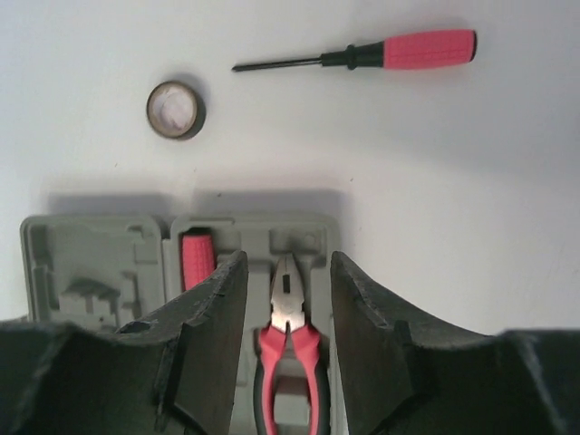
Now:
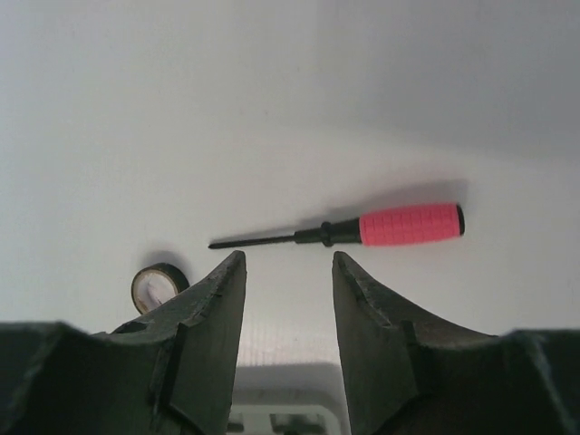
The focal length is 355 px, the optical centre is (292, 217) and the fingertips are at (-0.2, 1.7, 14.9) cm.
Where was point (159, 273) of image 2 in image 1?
[178, 87]
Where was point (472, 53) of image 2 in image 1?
out of view
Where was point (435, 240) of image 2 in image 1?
[450, 65]
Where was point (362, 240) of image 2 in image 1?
[384, 64]
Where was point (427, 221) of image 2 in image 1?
[445, 46]
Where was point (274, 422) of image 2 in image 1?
[271, 243]
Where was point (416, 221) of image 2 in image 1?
[436, 46]
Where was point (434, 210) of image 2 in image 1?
[453, 36]
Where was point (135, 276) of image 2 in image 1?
[153, 91]
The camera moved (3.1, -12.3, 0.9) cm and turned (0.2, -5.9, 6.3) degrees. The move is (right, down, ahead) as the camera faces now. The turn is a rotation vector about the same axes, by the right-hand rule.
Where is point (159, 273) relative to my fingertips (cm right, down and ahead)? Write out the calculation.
Same point in image 1: (178, 87)
Lens distortion: small
With the camera's turn undone = (178, 87) rotated by (-0.2, 5.9, -6.3) degrees = (204, 103)
Disparity in y = 103 − 273 = -170 px
Pixels from centre = 103 − 217 = -114 px
Depth = (focal length × move down − pixels from centre × move ahead) / disparity = (355 × (-12.3) − (-114) × 0.9) / (-170) = (-4366.5 − (-102.6)) / (-170) = -4263.9 / (-170) = 25.1 cm
Right of the camera = (x − centre x) × depth / focal length = (159 − 292) × 25.1 / 355 = -9.4 cm
Down from the camera = (y − centre y) × depth / focal length = (273 − 217) × 25.1 / 355 = 4.0 cm
From the fingertips = (right, down, depth) − fingertips = (-9.4, 4.0, 25.1) − (-0.2, 1.7, 14.9) = (-9.2, 2.3, 10.2) cm
Is that point where the fingertips would close? no
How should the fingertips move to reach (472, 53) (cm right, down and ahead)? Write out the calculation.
Same point in image 1: out of view, so can't triangulate
Estimated depth ≈ 19.3 cm
Right of the camera = (x − centre x) × depth / focal length = (472 − 292) × 19.3 / 355 = 9.8 cm
Down from the camera = (y − centre y) × depth / focal length = (53 − 217) × 19.3 / 355 = -8.9 cm
From the fingertips = (right, down, depth) − fingertips = (9.8, -8.9, 19.3) − (-0.2, 1.7, 14.9) = (10.0, -10.6, 4.4) cm
Is that point where the fingertips would close? no
